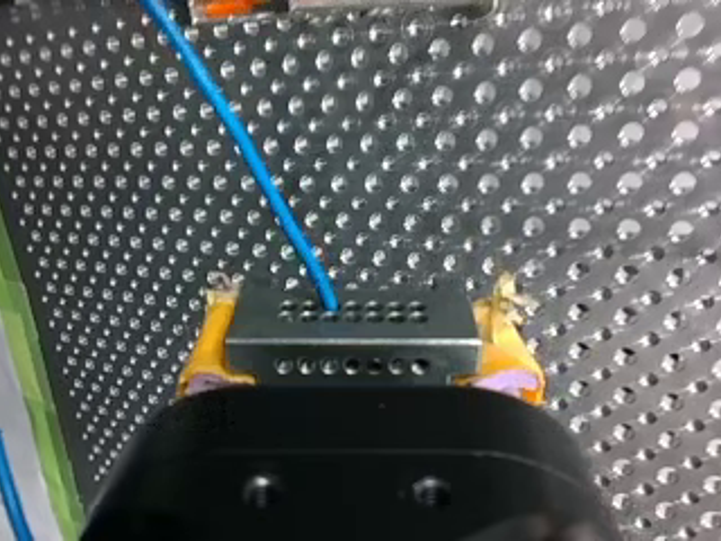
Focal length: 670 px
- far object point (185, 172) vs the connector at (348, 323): point (185, 172)
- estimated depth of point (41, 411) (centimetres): 57.5
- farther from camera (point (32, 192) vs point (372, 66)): point (32, 192)
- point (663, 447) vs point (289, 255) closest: point (663, 447)
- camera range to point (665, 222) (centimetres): 28.3
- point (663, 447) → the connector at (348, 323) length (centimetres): 26.1
